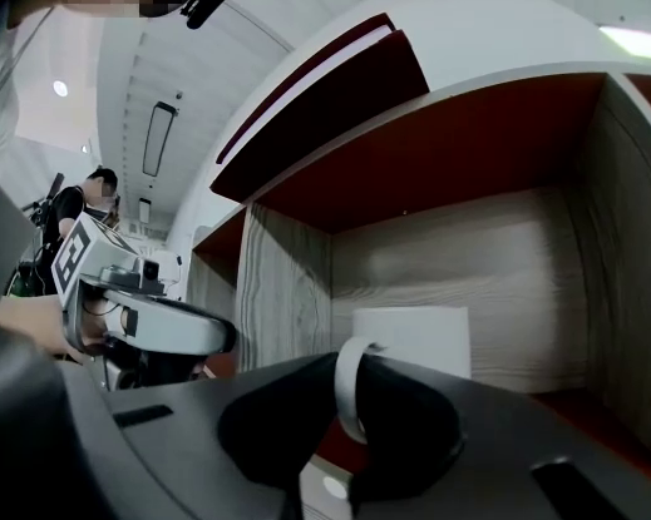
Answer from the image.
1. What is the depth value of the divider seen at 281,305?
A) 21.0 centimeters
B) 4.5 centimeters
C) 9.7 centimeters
A
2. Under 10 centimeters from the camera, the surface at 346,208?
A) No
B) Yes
A
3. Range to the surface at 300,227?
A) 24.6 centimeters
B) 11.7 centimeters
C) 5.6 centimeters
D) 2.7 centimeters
A
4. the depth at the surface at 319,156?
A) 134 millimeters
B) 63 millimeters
A
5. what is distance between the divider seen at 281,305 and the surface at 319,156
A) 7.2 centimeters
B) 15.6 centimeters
B
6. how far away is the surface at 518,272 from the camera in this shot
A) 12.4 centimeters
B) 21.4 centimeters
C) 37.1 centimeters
A
